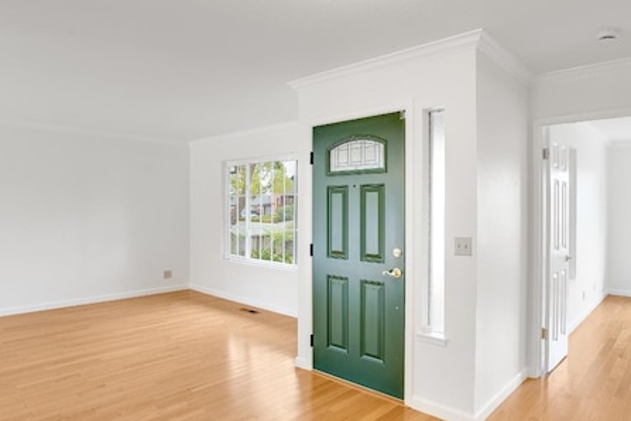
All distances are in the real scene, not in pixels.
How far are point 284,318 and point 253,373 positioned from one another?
1848 millimetres

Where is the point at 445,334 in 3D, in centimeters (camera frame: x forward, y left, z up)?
(279, -89, -84)

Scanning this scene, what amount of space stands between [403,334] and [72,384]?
2644 mm

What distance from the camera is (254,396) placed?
3226 mm

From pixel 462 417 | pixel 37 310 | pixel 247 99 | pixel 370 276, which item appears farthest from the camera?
pixel 37 310

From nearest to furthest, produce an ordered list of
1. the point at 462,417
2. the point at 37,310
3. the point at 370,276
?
the point at 462,417
the point at 370,276
the point at 37,310

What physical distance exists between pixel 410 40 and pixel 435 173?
3.03ft

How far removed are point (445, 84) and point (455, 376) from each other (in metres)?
1.96

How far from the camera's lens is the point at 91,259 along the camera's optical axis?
21.3 ft

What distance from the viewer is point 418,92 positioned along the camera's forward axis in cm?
294

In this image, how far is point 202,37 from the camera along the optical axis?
9.26 ft

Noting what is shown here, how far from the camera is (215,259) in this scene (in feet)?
22.7

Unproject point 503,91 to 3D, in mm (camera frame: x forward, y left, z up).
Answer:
(2992, -1385, 875)

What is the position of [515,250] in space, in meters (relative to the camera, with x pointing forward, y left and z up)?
(3.20, -1.59, -0.32)

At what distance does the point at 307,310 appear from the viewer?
376cm

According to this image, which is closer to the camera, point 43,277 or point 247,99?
point 247,99

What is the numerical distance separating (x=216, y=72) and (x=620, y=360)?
4440 millimetres

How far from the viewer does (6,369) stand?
393cm

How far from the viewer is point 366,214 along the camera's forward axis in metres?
3.28

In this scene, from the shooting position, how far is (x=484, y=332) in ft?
9.13

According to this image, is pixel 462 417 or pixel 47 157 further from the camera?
pixel 47 157

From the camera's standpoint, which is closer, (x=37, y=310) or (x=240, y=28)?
(x=240, y=28)

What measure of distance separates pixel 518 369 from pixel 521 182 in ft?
4.96
